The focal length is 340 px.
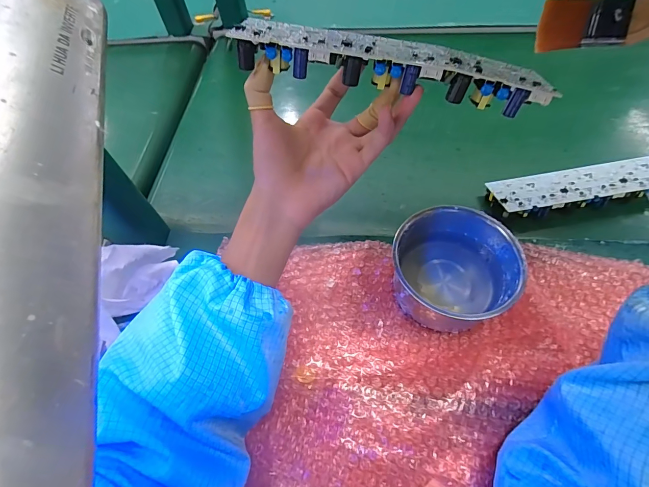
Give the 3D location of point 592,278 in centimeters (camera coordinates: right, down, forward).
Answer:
(28.6, 3.7, 36.6)

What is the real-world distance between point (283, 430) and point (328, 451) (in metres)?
0.046

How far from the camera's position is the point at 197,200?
496mm

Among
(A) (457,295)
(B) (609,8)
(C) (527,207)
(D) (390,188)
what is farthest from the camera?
(D) (390,188)

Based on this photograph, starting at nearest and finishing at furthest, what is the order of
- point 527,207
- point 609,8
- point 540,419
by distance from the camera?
point 609,8 → point 540,419 → point 527,207

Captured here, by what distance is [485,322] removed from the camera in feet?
1.195

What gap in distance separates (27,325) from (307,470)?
0.904ft

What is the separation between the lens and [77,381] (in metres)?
0.100

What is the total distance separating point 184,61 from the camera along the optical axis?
72.7 centimetres

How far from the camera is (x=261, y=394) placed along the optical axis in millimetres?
270

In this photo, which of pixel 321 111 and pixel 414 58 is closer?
pixel 414 58

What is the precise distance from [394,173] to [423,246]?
0.158 m

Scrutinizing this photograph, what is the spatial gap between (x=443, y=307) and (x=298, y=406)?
18.1 centimetres

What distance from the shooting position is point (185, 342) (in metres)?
0.247

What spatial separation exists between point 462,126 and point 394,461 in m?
0.482

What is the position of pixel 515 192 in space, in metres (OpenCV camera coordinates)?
(0.249, -0.066, 0.445)

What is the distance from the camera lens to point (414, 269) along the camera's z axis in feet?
1.267

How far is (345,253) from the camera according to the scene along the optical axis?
0.391 metres

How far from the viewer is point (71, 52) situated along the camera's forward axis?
168 mm

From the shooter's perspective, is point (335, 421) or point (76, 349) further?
point (335, 421)

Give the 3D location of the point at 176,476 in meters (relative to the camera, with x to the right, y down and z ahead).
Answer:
(-0.101, 0.159, 0.234)

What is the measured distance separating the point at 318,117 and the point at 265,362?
0.215 meters

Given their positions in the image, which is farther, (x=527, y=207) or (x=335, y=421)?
(x=527, y=207)
